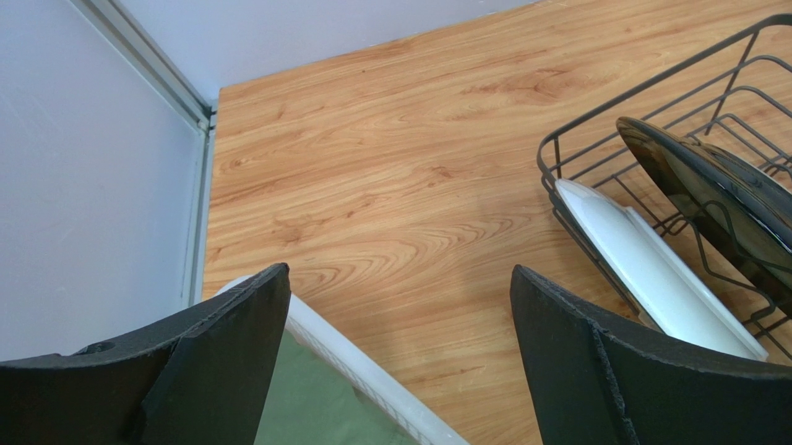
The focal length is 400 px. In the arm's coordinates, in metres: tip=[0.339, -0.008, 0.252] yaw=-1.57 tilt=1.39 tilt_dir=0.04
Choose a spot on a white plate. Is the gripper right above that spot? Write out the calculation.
White plate: at (691, 316)
Going straight down, the gripper lands at: (456, 379)
Gap right in the picture ≈ 0.126 m
Gap up in the picture ≈ 0.000 m
Picture right, in the arm's axes = (cos(yaw), sin(yaw)) = (cos(-1.57), sin(-1.57)) = (0.001, -1.000)
Picture up, in the arm's axes = (-sin(yaw), cos(yaw)) = (1.000, 0.001)
Move = gap right × picture right + gap up × picture up = 0.126 × (0.001, -1.000) + 0.000 × (1.000, 0.001) = (0.000, -0.126) m
Target = tip + move = (0.339, -0.008) + (0.000, -0.126) = (0.339, -0.134) m
Length of the move = √(0.000² + (-0.126)²) = 0.126 m
Lined up (within 0.02 m)? 0.126 ≥ 0.02, so no
